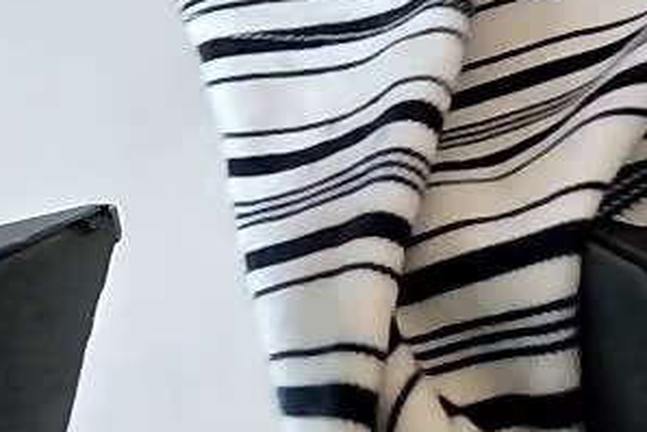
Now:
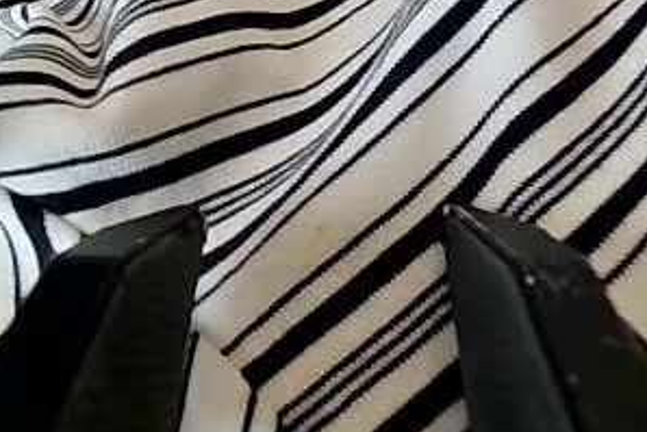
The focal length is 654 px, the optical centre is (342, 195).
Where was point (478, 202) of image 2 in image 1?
moved
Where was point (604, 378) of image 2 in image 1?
on the gripper
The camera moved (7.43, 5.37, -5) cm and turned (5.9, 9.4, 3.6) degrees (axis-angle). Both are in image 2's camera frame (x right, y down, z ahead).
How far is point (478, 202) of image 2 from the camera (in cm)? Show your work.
Match in image 1: it moved, so can't triangulate
Depth by eye ≈ 10.5 cm
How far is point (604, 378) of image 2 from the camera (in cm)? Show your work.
Match in image 1: it moves with the camera, so can't triangulate
Depth by eye ≈ 6.0 cm
